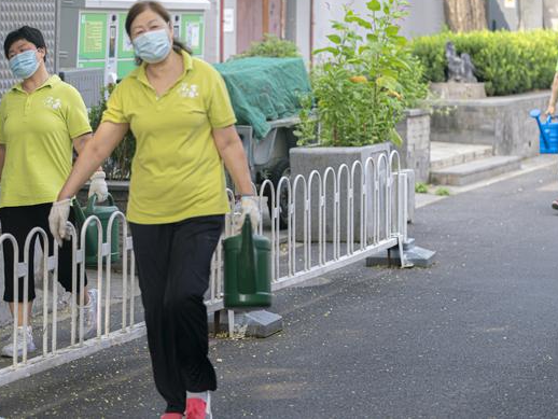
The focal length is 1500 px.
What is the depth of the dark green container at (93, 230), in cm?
797.3
